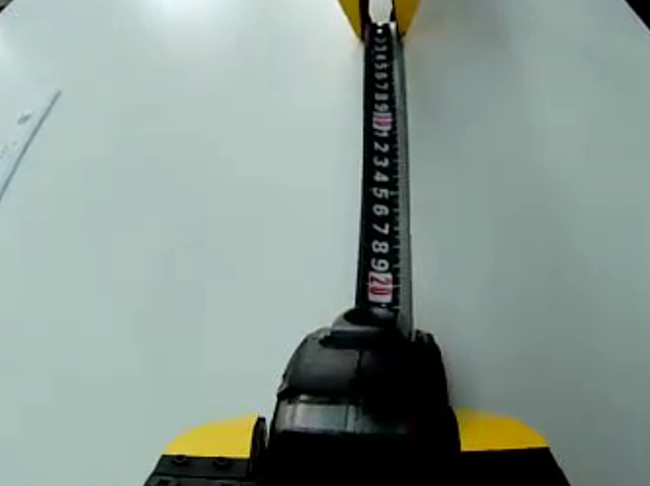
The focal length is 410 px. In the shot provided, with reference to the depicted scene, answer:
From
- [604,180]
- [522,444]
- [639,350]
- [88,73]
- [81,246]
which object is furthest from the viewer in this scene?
[88,73]

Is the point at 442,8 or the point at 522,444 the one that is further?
the point at 442,8

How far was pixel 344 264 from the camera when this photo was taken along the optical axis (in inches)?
7.71

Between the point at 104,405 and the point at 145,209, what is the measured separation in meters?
0.117

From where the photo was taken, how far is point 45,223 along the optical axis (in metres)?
0.255

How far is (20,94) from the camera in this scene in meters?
0.378

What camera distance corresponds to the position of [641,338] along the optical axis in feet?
0.479

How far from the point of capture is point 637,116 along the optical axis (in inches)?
8.00

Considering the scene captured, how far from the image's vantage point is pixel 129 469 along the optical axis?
164 millimetres

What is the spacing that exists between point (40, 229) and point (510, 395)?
31.0 centimetres

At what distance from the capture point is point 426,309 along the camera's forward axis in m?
0.177

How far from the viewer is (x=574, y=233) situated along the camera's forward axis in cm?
17.8

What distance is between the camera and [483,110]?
0.226m

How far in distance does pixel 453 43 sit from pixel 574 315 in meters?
0.205

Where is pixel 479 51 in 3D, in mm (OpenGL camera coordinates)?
(106, 133, -254)

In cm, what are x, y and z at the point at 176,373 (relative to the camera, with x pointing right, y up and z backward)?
(-7.2, -6.3, -18.4)

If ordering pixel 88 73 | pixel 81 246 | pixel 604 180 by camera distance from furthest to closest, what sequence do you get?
pixel 88 73, pixel 81 246, pixel 604 180

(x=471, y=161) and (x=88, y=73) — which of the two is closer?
(x=471, y=161)

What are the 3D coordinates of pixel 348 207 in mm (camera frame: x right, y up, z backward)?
(12, 18, -210)

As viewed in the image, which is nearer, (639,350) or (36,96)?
(639,350)

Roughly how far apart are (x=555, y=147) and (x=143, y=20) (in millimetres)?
425

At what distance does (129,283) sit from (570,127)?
27.0 centimetres

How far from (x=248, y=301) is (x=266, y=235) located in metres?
0.036
